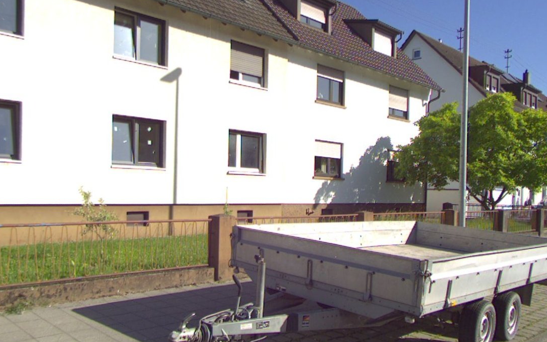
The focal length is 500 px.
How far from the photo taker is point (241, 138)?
16.2 metres

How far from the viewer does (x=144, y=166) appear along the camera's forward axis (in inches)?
520

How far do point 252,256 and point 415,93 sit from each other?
802 inches

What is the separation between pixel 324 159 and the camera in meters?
19.8

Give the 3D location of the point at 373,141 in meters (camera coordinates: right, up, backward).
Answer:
(4.09, 1.14, -21.35)

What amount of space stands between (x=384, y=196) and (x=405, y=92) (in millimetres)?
4798

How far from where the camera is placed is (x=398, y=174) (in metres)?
22.1

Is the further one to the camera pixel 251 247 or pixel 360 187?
pixel 360 187

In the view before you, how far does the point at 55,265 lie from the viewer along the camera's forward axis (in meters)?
7.19

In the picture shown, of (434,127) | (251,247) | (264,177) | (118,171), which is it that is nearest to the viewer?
(251,247)

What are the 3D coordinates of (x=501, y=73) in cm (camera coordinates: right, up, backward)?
(1704, 700, -4014)

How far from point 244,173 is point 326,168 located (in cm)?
498

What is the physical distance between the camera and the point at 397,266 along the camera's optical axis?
5.45m

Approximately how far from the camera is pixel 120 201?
1269 centimetres

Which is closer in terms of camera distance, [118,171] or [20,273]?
[20,273]

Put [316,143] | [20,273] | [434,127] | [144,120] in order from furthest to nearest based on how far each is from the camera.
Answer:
[434,127] → [316,143] → [144,120] → [20,273]

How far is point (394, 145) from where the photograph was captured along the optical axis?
889 inches

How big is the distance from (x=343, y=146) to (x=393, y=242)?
12481 millimetres

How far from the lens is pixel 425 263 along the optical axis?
5.89 meters

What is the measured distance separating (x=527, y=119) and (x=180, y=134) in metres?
12.7

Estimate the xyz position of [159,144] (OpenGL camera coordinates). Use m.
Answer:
(-3.24, 0.71, -13.92)

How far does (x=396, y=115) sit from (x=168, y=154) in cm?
1217

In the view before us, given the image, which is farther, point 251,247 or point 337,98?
point 337,98
